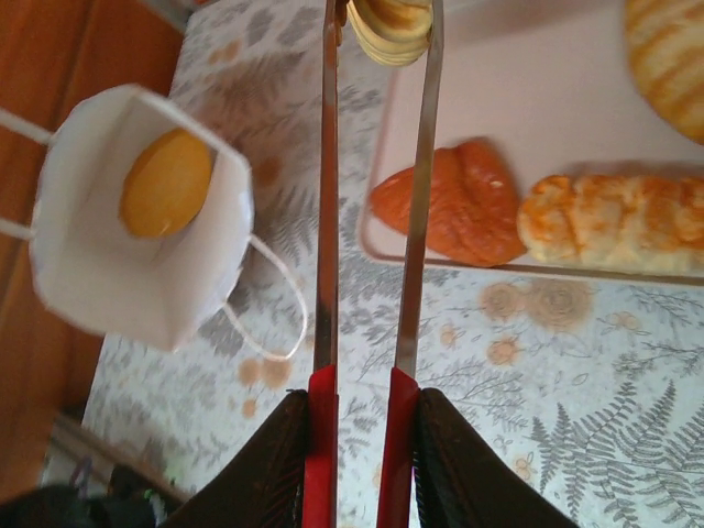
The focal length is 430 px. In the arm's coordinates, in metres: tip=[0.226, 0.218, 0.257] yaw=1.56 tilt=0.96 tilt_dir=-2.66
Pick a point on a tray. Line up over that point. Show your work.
Tray: pixel (528, 99)
Going straight down, the gripper lands at: (362, 411)
Gap right in the picture ≈ 0.013 m
Gap up in the picture ≈ 0.245 m
Picture right, in the arm's axes = (cos(yaw), sin(yaw)) = (cos(1.56), sin(1.56)) = (0.011, 1.000)
Picture up, in the arm's axes = (-sin(yaw), cos(yaw)) = (-1.000, 0.011)
Move = gap right × picture right + gap up × picture up = 0.013 × (0.011, 1.000) + 0.245 × (-1.000, 0.011) = (-0.245, 0.016) m
Goal = tip + move = (0.226, 0.218) + (-0.245, 0.016) = (-0.019, 0.234) m
Distance to move = √((-0.245)² + 0.016²) = 0.246 m
Lined up before moving (within 0.02 m)? 0.246 ≥ 0.02, so no
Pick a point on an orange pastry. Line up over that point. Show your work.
Orange pastry: pixel (451, 204)
Going straight down, the gripper lands at: (362, 411)
Gap right in the picture ≈ -0.047 m (as if seen from straight overhead; perspective puts the point's pixel right of the landing spot)
Gap up in the picture ≈ 0.151 m
Picture right, in the arm's axes = (cos(yaw), sin(yaw)) = (cos(1.56), sin(1.56)) = (0.011, 1.000)
Picture up, in the arm's axes = (-sin(yaw), cos(yaw)) = (-1.000, 0.011)
Move = gap right × picture right + gap up × picture up = -0.047 × (0.011, 1.000) + 0.151 × (-1.000, 0.011) = (-0.152, -0.045) m
Goal = tip + move = (0.226, 0.218) + (-0.152, -0.045) = (0.074, 0.173) m
Distance to move = √((-0.152)² + (-0.045)²) = 0.159 m
Lined up before moving (within 0.02 m)? 0.159 ≥ 0.02, so no
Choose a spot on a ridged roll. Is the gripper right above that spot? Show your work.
Ridged roll: pixel (387, 28)
Going straight down, the gripper lands at: (362, 411)
Gap right in the picture ≈ -0.001 m
Gap up in the picture ≈ 0.136 m
Picture right, in the arm's axes = (cos(yaw), sin(yaw)) = (cos(1.56), sin(1.56)) = (0.011, 1.000)
Picture up, in the arm's axes = (-sin(yaw), cos(yaw)) = (-1.000, 0.011)
Move = gap right × picture right + gap up × picture up = -0.001 × (0.011, 1.000) + 0.136 × (-1.000, 0.011) = (-0.136, 0.000) m
Goal = tip + move = (0.226, 0.218) + (-0.136, 0.000) = (0.090, 0.218) m
Distance to move = √((-0.136)² + 0.000²) = 0.136 m
Lined up (within 0.02 m)? 0.136 ≥ 0.02, so no
